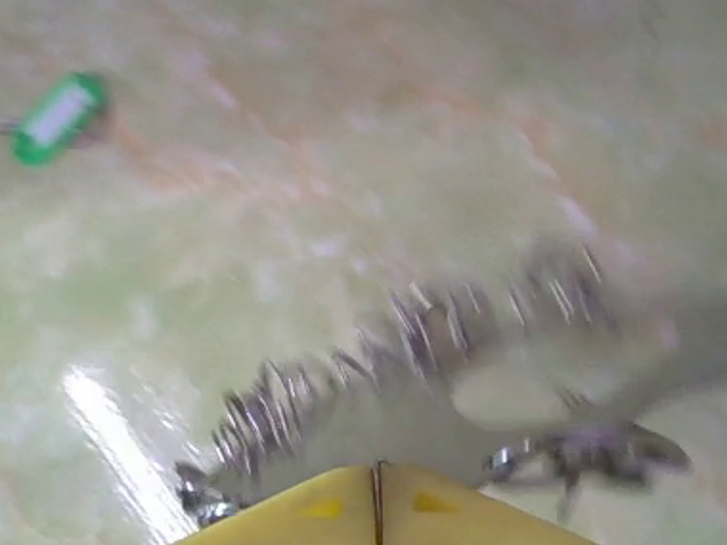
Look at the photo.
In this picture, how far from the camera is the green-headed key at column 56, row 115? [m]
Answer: 0.320 m from the camera.
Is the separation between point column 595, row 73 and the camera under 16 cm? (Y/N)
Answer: N.
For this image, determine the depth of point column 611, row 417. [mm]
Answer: The camera is 256 mm from point column 611, row 417.
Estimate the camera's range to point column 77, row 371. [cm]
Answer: I'd say 29.9 cm.
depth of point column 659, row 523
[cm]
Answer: Close to 24.7 cm.
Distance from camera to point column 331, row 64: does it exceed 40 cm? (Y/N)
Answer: N.
